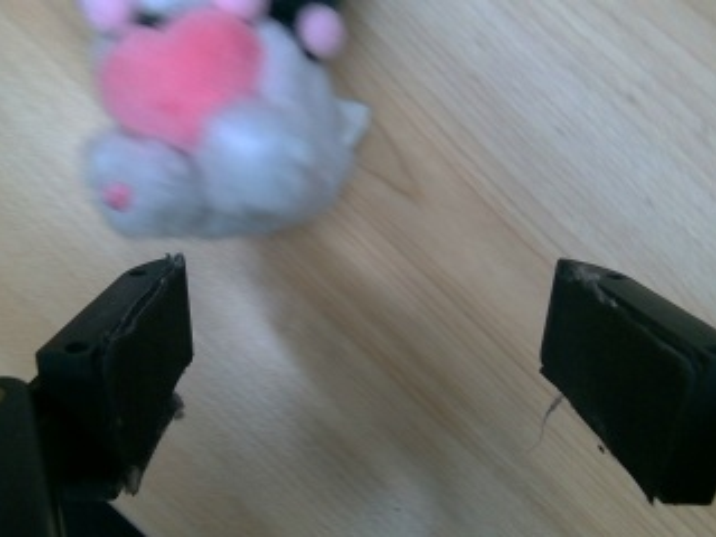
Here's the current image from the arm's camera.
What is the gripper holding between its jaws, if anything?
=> Nothing
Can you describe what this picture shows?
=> A blurry grey plush toy with a pink heart-shaped part lies on a light wood-grain surface, with two black gripper jaws open in front of it.
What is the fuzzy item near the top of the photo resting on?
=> It is resting on a surface with wood grain.
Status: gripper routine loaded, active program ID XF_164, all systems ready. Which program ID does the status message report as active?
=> The active program ID is XF_164.
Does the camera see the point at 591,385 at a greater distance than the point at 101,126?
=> No.
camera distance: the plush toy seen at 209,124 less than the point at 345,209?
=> Yes.
